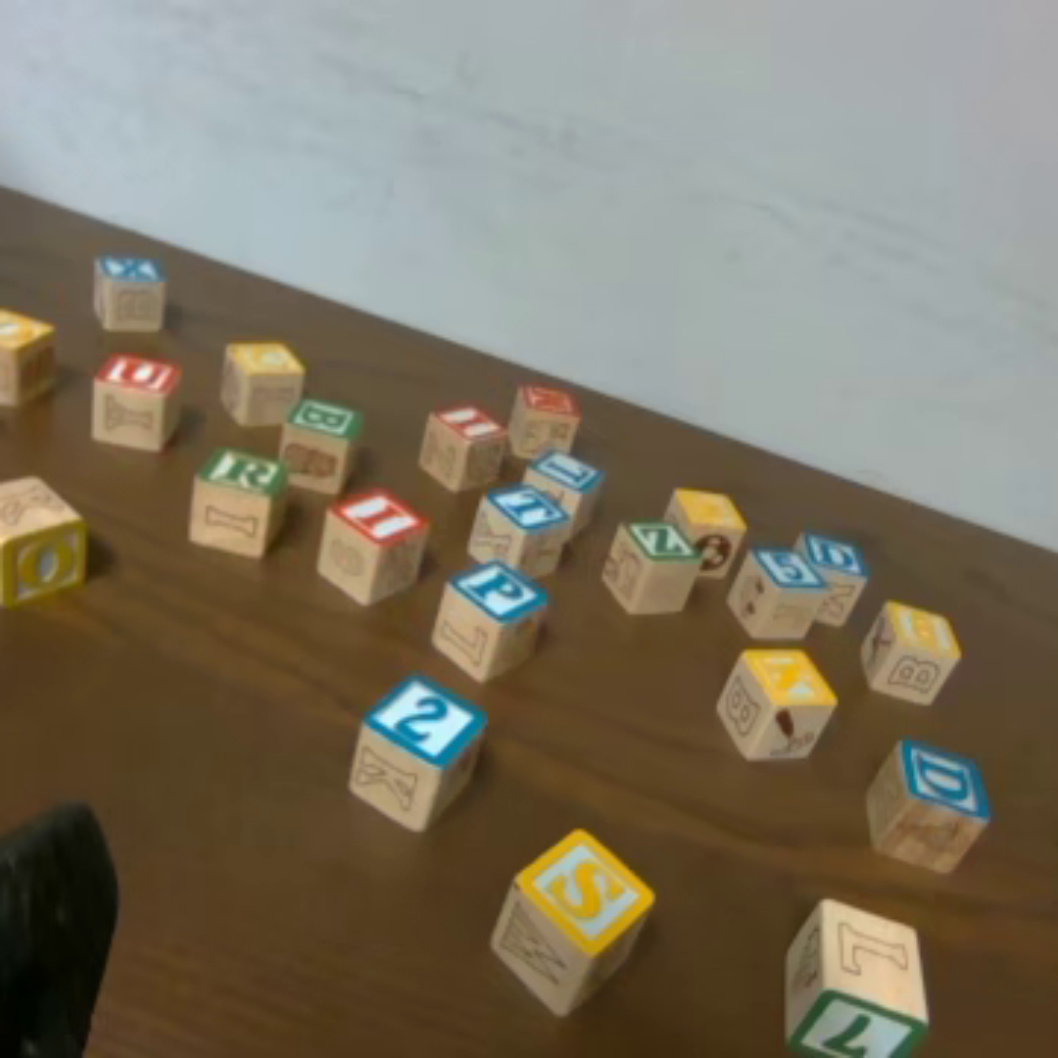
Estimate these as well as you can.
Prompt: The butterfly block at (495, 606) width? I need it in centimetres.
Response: 4.0

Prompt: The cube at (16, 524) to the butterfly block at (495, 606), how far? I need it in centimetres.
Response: 16.4

